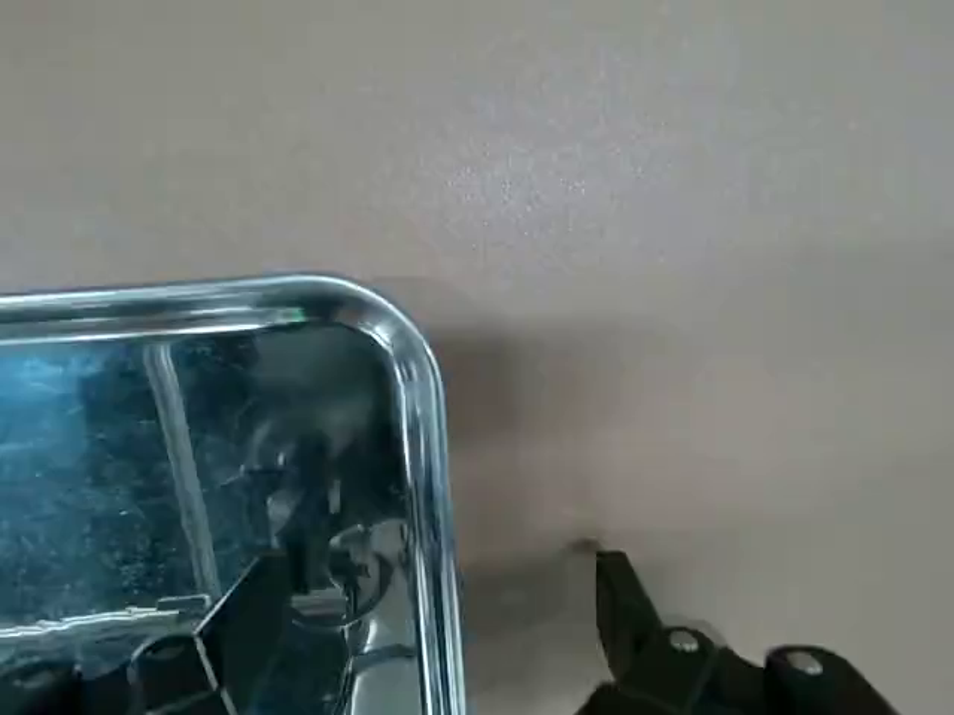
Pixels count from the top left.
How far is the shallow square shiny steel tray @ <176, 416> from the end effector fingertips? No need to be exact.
approximately 8 centimeters
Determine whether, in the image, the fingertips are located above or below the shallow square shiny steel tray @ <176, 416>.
below
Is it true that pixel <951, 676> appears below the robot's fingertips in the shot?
yes
